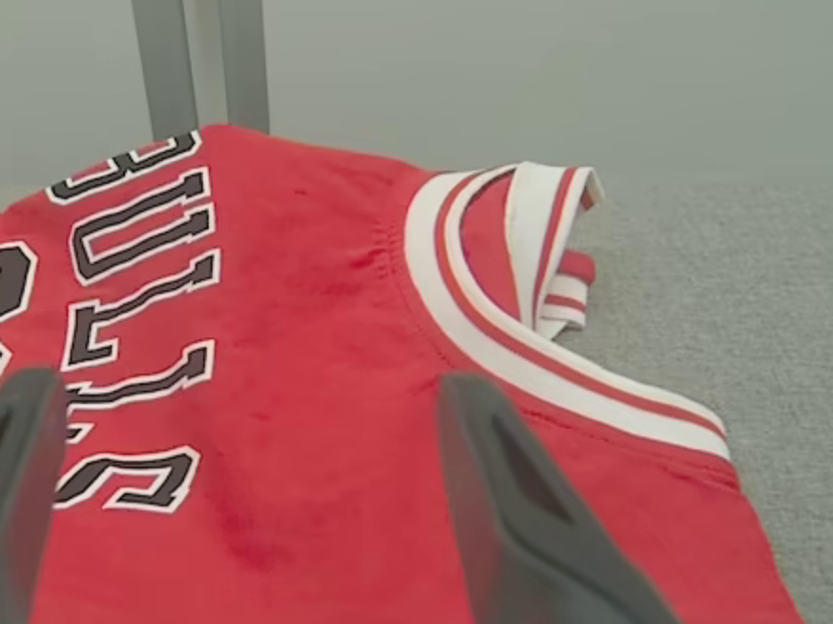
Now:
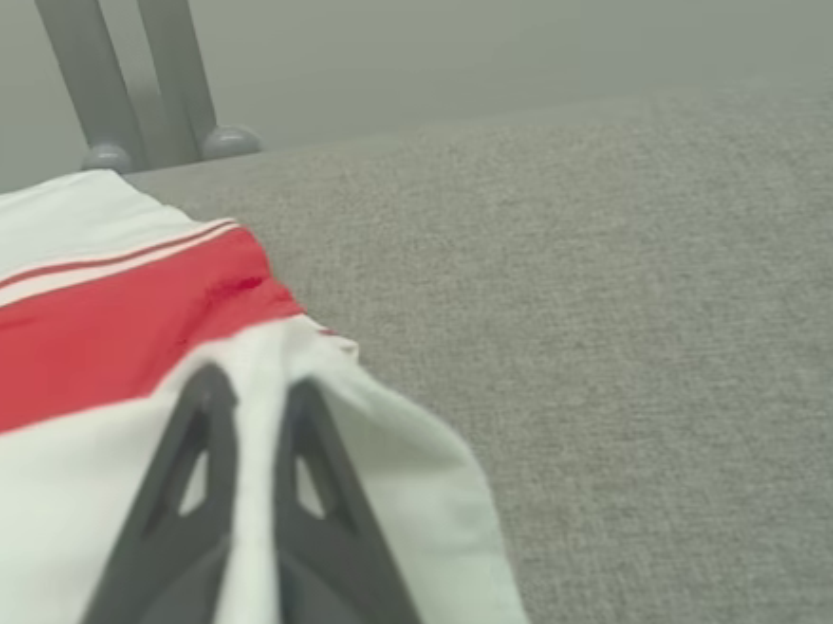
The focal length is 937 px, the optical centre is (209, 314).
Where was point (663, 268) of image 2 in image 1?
[621, 272]
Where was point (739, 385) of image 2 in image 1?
[659, 338]
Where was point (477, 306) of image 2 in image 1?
hidden
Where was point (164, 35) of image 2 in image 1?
[240, 92]
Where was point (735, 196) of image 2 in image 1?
[678, 237]
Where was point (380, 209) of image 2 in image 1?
hidden
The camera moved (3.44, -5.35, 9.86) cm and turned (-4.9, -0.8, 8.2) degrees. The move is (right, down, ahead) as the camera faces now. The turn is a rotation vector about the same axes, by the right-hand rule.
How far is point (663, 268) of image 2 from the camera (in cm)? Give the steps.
Match in image 1: (621, 272)
Lens distortion: small
With the camera's turn undone = (621, 272) rotated by (4.9, 0.8, -8.2) degrees = (625, 130)
Shift in y = 130 - 268 = -138 px
Pixels from centre = 130 - 314 = -184 px
Depth = (focal length × move down - pixels from centre × move ahead) / shift = (937 × (-5.35) - (-184) × 9.86) / (-138) = (-5012.95 - (-1814.24)) / (-138) = -3198.71 / (-138) = 23.2 cm
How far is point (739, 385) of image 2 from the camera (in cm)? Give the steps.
Match in image 1: (659, 338)
Lens distortion: small
With the camera's turn undone = (659, 338) rotated by (4.9, 0.8, -8.2) degrees = (670, 192)
Shift in y = 192 - 385 = -193 px
Pixels from centre = 192 - 314 = -122 px
Depth = (focal length × move down - pixels from centre × move ahead) / shift = (937 × (-5.35) - (-122) × 9.86) / (-193) = (-5012.95 - (-1202.92)) / (-193) = -3810.03 / (-193) = 19.7 cm
